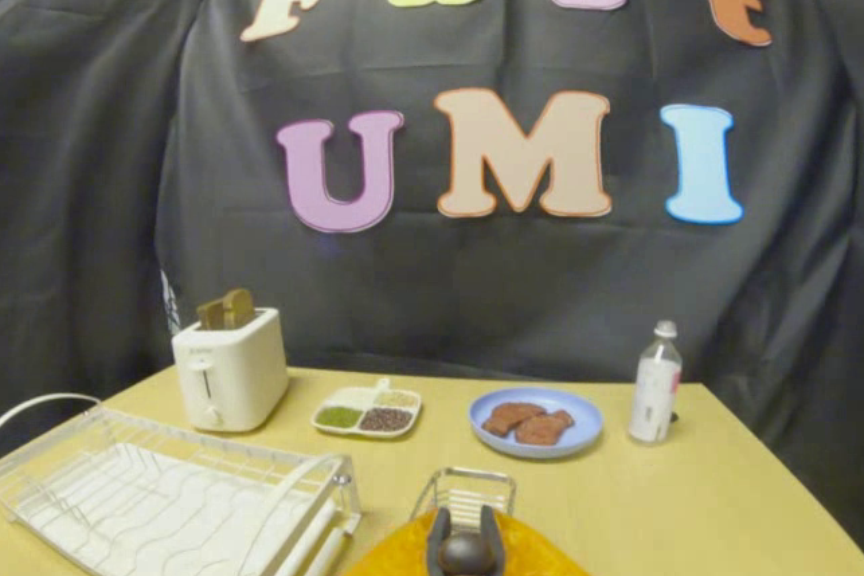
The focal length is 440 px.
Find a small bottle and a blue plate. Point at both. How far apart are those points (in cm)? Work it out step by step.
Small bottle: at (659, 363), depth ≈ 57.0 cm
Blue plate: at (582, 434), depth ≈ 61.5 cm
Gap in the image plane ≈ 15.6 cm
Depth gap = 61.5 - 57.0 = 4.5 cm
Total distance = sqrt(gap in the image plane^2 + depth gap^2) = sqrt(15.6^2 + 4.5^2) = 16.2 cm
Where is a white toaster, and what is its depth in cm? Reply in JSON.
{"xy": [229, 360], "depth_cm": 56.8}
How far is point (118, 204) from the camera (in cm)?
80.1
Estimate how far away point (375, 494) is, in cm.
49.5
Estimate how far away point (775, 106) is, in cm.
68.3
